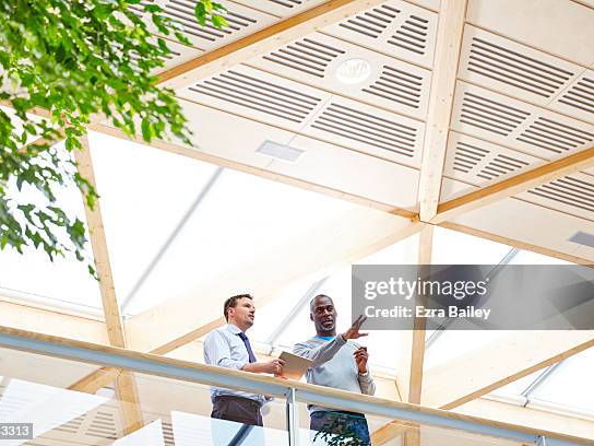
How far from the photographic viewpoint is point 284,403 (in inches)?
280

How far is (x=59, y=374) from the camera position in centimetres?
641

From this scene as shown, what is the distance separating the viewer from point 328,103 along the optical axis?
12.2 m

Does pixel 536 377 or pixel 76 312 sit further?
pixel 536 377

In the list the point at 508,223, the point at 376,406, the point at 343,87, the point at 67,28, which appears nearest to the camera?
the point at 67,28

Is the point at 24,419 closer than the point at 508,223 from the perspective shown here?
Yes

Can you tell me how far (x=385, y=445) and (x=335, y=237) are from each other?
7.56 metres

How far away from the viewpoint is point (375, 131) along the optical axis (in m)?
12.7

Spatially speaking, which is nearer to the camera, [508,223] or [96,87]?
[96,87]

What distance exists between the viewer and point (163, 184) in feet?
47.8

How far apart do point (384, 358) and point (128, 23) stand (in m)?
8.22

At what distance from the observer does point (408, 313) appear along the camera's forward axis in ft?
51.5

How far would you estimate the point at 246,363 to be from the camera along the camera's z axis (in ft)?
27.4

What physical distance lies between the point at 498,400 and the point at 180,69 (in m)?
10.0

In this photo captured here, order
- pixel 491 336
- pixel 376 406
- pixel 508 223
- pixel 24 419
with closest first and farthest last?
1. pixel 24 419
2. pixel 376 406
3. pixel 508 223
4. pixel 491 336

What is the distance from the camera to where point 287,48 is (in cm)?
1147

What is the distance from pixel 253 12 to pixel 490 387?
8.05 metres

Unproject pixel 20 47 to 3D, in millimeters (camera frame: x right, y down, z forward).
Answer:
(-1189, -753, 4948)

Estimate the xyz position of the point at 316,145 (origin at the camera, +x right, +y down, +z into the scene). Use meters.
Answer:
(0.21, -0.86, 12.81)

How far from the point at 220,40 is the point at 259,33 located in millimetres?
391

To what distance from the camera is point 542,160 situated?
13.2 m

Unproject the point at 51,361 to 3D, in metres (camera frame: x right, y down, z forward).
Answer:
(-1.38, 0.78, 6.49)

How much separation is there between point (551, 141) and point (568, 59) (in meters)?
1.41
